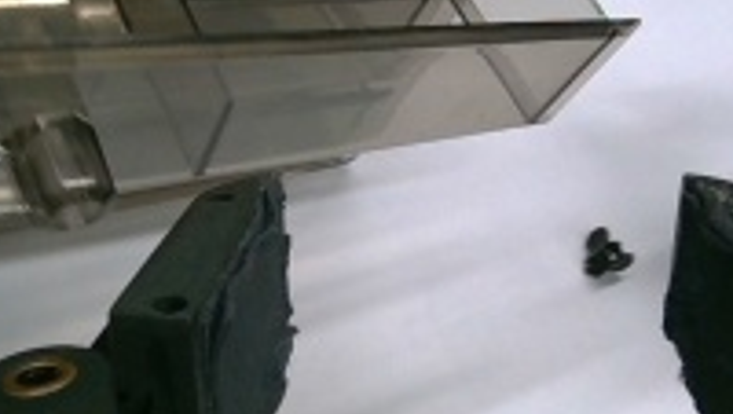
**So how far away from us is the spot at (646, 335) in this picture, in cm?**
24.8 cm.

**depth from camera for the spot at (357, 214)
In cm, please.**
22.4 cm.

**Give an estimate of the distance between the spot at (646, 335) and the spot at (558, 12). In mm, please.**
131 mm.

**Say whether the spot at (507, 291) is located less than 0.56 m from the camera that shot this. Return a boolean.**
True

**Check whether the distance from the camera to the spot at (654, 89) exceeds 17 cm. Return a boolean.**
True

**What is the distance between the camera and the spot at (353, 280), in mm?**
211 mm.

